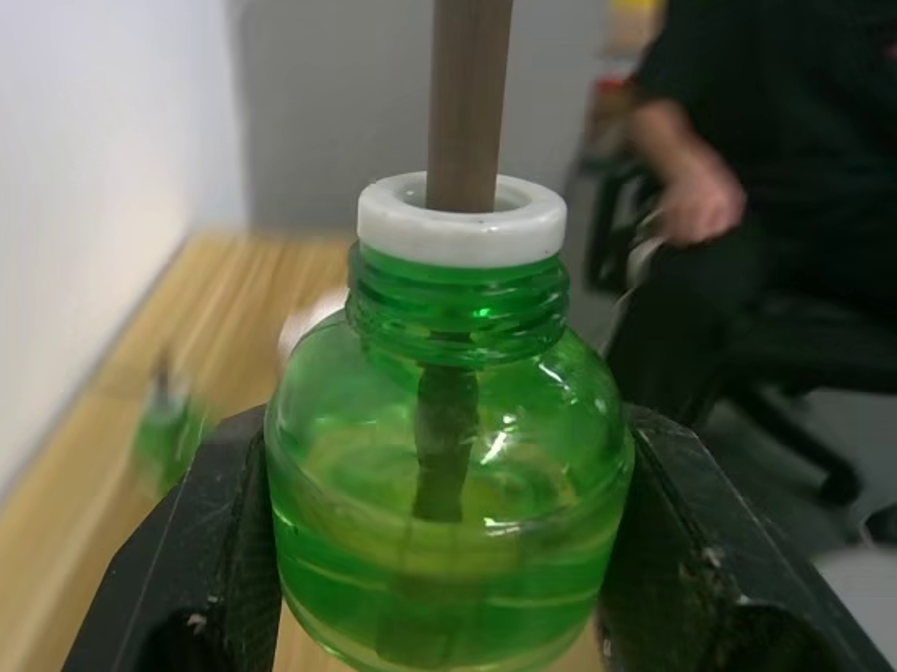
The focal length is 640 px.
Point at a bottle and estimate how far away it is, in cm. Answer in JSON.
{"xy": [450, 357], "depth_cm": 6.7}
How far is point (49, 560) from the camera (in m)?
0.304
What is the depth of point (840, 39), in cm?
79.4
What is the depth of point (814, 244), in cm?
87.2
